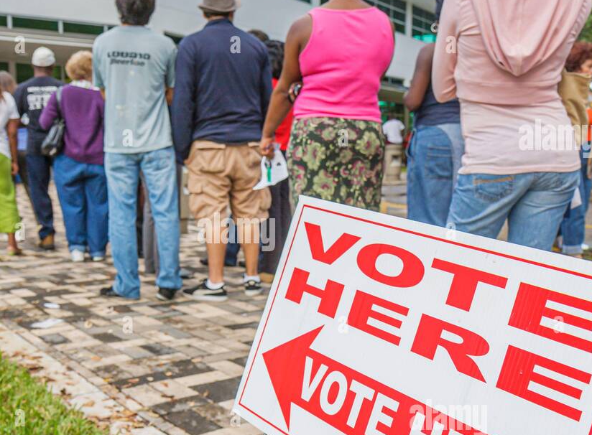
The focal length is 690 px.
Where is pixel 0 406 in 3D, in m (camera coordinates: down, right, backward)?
(0.84, -1.32, -2.94)

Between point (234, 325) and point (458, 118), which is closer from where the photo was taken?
point (458, 118)

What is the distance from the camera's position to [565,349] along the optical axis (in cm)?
157

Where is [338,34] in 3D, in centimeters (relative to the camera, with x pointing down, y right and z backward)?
(-101, 23, -394)

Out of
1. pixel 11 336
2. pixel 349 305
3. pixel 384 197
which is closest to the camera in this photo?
pixel 349 305

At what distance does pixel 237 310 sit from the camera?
4.98 m

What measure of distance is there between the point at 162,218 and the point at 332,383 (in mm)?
3482

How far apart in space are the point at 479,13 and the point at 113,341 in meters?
2.71

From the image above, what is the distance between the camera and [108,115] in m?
5.19

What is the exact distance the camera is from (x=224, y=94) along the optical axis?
510 cm

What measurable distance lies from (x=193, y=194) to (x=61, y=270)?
75.9 inches

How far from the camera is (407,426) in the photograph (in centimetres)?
176

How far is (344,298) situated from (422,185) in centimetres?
190

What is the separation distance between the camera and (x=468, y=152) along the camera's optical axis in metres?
3.00

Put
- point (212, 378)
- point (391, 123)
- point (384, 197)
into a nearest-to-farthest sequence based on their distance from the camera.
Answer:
point (212, 378) → point (384, 197) → point (391, 123)

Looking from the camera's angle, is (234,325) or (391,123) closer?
(234,325)

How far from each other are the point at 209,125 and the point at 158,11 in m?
15.8

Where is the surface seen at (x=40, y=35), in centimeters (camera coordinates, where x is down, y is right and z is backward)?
(-470, -658, -1765)

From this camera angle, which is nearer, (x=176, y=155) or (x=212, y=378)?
(x=212, y=378)

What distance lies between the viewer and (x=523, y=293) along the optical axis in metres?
1.68

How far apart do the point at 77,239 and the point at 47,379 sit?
11.8ft

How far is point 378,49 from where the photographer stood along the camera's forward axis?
406 centimetres

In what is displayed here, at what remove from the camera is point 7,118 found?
673 cm
